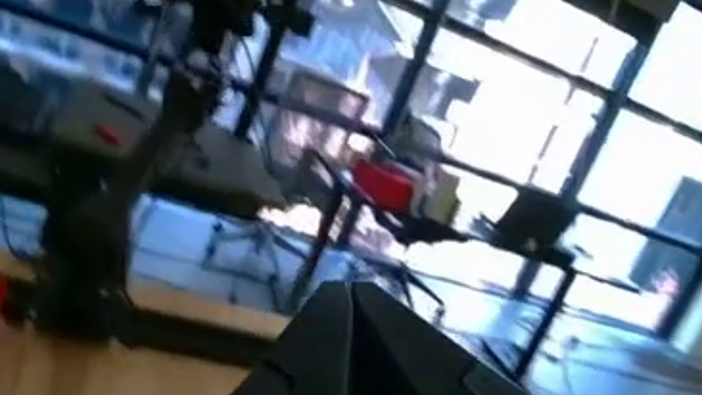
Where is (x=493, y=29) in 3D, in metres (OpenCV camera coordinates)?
(0.894, -1.064, 4.037)

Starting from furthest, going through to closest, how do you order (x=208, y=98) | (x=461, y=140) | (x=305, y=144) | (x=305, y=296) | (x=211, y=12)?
(x=461, y=140), (x=305, y=144), (x=305, y=296), (x=208, y=98), (x=211, y=12)

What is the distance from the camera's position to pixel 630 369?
14.327 ft

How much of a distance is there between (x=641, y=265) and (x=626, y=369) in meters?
1.022

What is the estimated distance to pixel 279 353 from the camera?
7.6 cm

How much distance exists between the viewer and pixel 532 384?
344.8 cm

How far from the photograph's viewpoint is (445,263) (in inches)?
174.42

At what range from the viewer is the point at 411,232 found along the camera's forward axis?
3.509 m

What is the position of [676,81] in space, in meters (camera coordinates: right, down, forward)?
(2.287, -0.820, 4.597)

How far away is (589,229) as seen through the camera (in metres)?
4.796

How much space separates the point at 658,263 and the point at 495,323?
1742mm

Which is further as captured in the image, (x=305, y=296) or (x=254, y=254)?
(x=254, y=254)

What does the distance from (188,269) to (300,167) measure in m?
0.791

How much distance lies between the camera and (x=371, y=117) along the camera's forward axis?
3.910 m

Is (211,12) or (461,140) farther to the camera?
(461,140)

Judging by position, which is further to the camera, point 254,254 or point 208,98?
point 254,254

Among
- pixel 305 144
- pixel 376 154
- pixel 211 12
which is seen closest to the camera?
pixel 211 12

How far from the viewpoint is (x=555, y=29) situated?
13.654 feet

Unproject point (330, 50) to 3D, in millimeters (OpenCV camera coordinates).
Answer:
(-130, -881, 3750)

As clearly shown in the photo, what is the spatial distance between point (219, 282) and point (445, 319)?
1.525 meters

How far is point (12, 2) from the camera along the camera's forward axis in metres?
3.120

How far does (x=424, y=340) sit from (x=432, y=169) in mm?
2769

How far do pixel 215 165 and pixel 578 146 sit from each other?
3731mm
